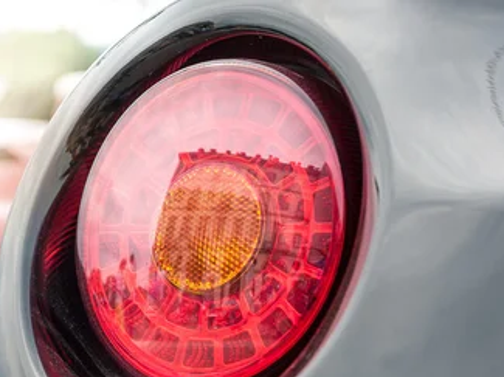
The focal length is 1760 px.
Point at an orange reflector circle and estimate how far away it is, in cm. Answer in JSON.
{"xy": [208, 227], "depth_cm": 74.3}
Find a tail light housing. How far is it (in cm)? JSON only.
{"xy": [200, 236], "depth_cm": 74.4}
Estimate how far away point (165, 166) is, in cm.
75.7
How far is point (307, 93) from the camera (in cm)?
73.3
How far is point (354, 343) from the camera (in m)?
0.692
